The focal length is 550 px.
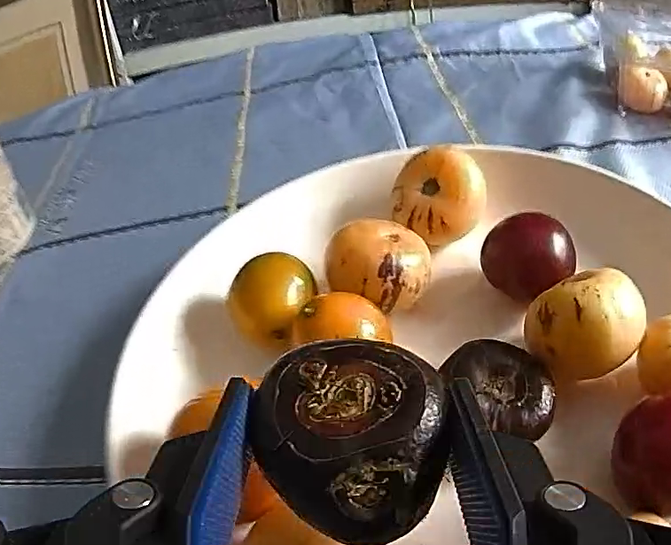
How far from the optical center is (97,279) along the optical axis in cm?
28.8

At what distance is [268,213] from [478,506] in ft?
0.622

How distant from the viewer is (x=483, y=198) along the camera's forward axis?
0.806 feet

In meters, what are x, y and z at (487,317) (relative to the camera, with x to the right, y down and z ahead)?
(0.065, 0.020, 0.228)

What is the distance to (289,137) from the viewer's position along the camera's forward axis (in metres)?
0.372

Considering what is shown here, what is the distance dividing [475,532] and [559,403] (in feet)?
0.387

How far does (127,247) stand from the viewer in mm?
305

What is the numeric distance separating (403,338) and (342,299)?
0.047m

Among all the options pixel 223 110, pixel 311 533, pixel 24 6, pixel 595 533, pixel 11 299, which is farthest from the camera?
pixel 24 6

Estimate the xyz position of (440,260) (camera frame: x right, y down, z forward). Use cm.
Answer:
(5.0, -0.6, 25.5)

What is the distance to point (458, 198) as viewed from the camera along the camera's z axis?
242 mm

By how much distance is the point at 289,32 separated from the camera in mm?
1182

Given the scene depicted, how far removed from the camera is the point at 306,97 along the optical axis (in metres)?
0.414

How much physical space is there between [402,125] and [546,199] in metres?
0.142

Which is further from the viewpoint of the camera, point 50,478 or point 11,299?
point 11,299

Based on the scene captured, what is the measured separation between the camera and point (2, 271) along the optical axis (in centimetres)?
30.5

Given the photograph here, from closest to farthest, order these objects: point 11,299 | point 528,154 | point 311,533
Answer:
1. point 311,533
2. point 528,154
3. point 11,299

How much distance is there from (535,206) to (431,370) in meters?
0.172

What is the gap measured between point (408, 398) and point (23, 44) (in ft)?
4.153

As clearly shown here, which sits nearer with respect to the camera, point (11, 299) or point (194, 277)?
point (194, 277)

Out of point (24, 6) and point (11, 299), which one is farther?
point (24, 6)

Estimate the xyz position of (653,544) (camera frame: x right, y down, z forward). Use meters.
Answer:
(0.051, 0.045, 0.069)

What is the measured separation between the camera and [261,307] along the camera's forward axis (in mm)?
206
